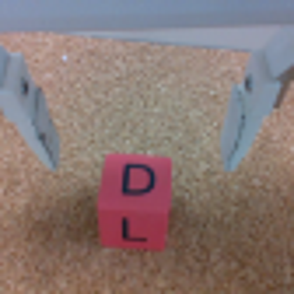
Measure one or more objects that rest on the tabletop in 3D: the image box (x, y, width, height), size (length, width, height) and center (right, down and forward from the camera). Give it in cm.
1. red letter cube: [98, 154, 74, 94], [3.3, 3.2, 3.8], [-0.5, 2.9, 18.7] cm

